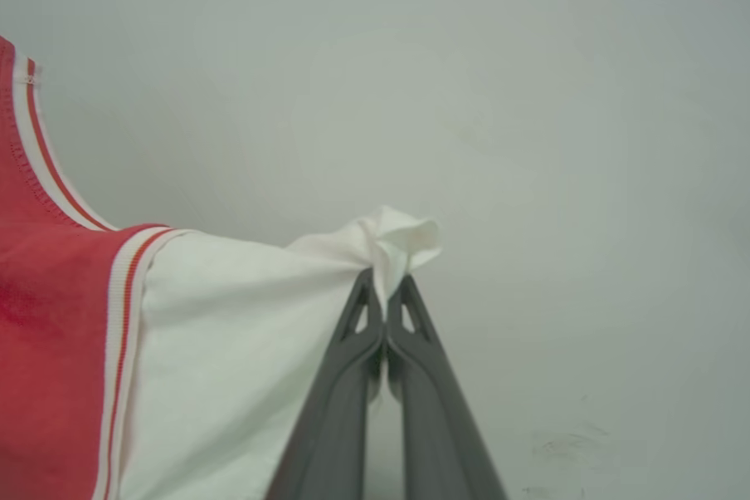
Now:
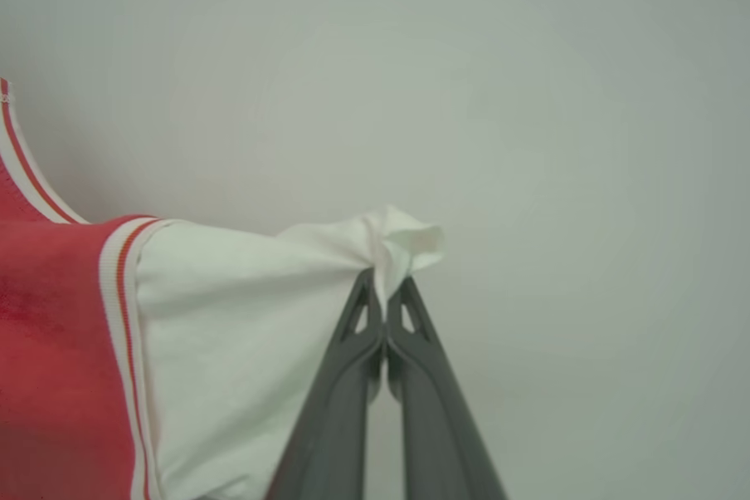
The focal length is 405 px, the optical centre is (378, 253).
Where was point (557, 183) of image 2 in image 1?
[526, 177]
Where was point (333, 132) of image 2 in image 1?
[388, 157]
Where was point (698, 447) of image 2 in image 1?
[654, 354]
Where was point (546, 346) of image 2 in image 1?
[535, 285]
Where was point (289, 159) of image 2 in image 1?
[361, 175]
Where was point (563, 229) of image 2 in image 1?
[535, 206]
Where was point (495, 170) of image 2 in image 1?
[488, 172]
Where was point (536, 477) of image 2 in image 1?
[540, 384]
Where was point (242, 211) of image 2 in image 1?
[333, 209]
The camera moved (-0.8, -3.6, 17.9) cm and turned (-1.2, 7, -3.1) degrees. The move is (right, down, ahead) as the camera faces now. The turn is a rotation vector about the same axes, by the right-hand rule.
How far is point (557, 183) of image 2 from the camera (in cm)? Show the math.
Same point in image 1: (526, 177)
Lens distortion: small
With the camera's turn undone = (526, 177) rotated by (1.2, -7, 3.1) degrees = (476, 178)
Disparity in x = 476 - 557 = -81 px
Pixels from centre = 476 - 378 = 98 px
Depth = (focal length * move right - pixels from centre * move ahead) / disparity = (405 * (-0.8) - 98 * 17.9) / (-81) = (-324 - 1754.2) / (-81) = -2078.2 / (-81) = 25.7 cm
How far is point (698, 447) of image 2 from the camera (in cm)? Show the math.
Same point in image 1: (654, 354)
Lens distortion: too large to triangulate
Estimated depth: about 32.2 cm
